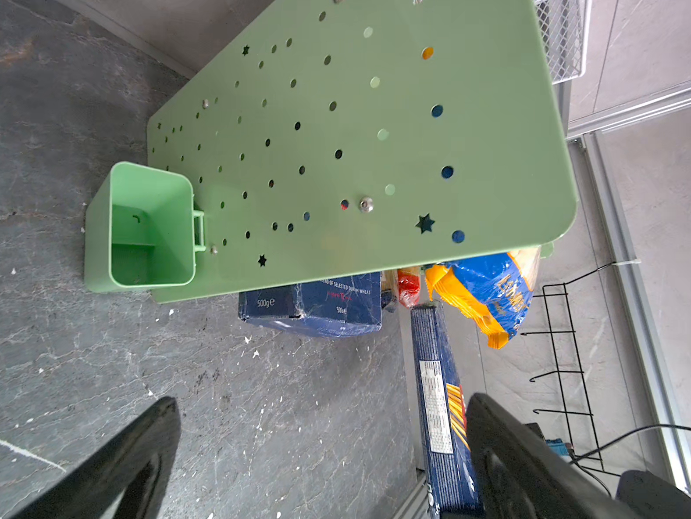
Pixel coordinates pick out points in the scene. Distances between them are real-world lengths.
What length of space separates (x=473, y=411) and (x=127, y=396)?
319 millimetres

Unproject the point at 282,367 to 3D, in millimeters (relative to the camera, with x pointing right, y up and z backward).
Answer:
(-98, -152, -450)

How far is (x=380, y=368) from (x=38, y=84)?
69.9cm

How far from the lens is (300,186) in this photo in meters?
0.196

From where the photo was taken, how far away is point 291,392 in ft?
1.510

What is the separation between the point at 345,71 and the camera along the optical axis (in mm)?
177

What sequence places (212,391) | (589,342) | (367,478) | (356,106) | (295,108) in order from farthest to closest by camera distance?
(589,342)
(367,478)
(212,391)
(295,108)
(356,106)

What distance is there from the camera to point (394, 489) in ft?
2.210

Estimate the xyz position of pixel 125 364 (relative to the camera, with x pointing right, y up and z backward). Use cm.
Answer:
(-21.8, -9.6, -27.9)

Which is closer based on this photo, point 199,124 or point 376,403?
point 199,124

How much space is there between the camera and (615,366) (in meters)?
0.640

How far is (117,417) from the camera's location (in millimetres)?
269

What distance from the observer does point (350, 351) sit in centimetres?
61.1

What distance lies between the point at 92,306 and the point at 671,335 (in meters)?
0.908

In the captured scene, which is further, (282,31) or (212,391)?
(212,391)

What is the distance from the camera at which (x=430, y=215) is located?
150 mm

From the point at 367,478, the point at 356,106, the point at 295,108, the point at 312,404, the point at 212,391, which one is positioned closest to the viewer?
the point at 356,106

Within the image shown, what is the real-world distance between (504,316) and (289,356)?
32.1cm

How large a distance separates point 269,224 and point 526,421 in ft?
2.530

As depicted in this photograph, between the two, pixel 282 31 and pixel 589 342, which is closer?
pixel 282 31

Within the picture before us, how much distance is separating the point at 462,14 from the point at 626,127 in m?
0.744

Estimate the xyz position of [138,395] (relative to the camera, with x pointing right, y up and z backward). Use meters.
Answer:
(-0.208, -0.127, -0.286)

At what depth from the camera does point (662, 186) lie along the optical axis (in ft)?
2.017
